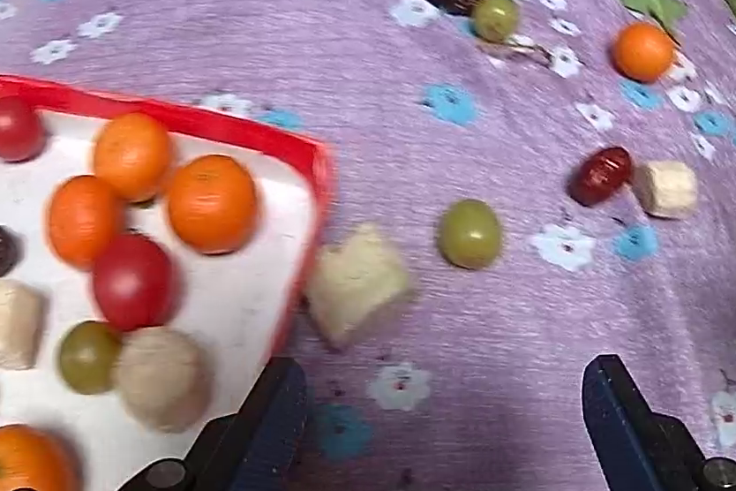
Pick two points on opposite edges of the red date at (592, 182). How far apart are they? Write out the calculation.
True size ≈ 3.2 cm
Edges: (574, 199), (627, 152)
Apparent size = sqrt((627 - 574)^2 + (199 - 152)^2) = 71 px
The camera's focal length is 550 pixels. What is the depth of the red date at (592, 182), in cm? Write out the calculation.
Depth = focal length * true size / apparent size = 550 * 3.2 / 71 = 24.8 cm
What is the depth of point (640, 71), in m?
0.282
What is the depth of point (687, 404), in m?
0.189
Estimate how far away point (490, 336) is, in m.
0.194
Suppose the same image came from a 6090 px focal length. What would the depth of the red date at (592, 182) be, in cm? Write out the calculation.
Depth = focal length * true size / apparent size = 6090 * 3.2 / 71 = 274.5 cm
